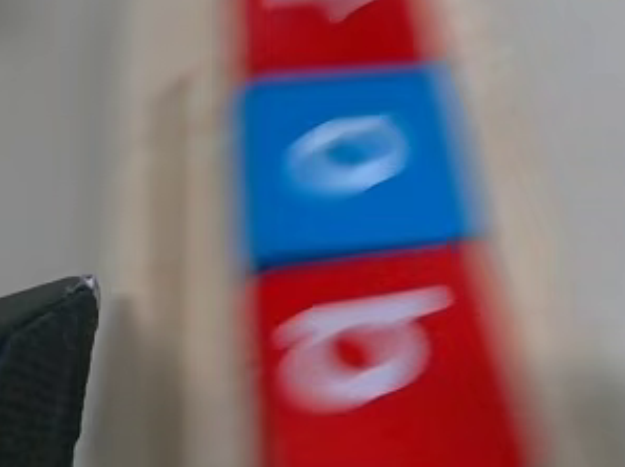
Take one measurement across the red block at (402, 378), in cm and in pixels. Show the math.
Real size ≈ 2.8 cm
Edges: (260, 402), (500, 362)
Apparent size = sqrt((500 - 260)^2 + (402 - 362)^2) = 243 px
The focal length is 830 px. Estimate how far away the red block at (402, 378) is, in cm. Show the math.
Distance from the camera = focal length * real size / apparent size = 830 * 2.8 / 243 = 9.6 cm
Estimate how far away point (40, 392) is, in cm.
8.0
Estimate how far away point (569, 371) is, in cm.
10.6
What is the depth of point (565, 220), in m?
0.120
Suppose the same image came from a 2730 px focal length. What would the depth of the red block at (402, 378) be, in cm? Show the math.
Distance from the camera = focal length * real size / apparent size = 2730 * 2.8 / 243 = 31.5 cm
